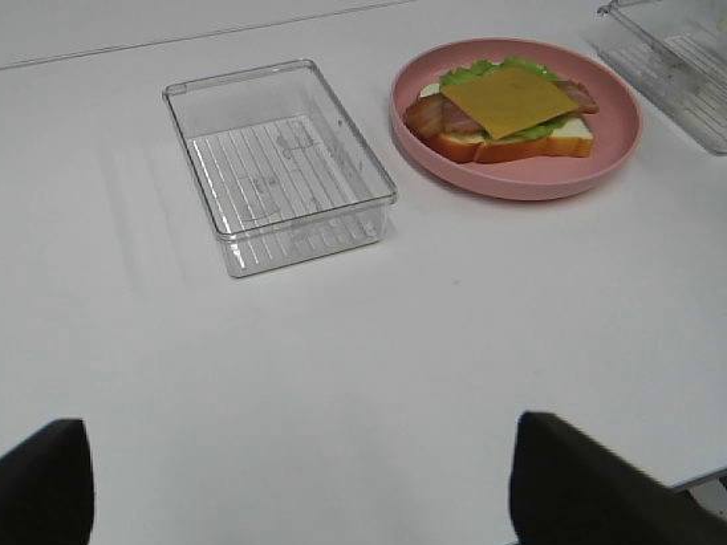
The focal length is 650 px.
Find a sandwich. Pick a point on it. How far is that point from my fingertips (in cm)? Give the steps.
Where the fingertips would meet: at (299, 461), depth ≈ 12.1 cm
Sandwich: at (504, 112), depth ≈ 54.7 cm
Ahead = object depth - fingertip depth = 54.7 - 12.1 = 42.6 cm
Right of the fingertips ≈ 17.0 cm
Down from the fingertips ≈ -17.9 cm
Distance = sqrt(ahead^2 + right^2 + down^2) = sqrt(42.6^2 + 17.0^2 + (-17.9)^2) = 49.2 cm
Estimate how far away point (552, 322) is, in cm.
44.8
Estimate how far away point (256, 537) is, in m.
0.353
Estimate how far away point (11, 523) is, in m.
0.090
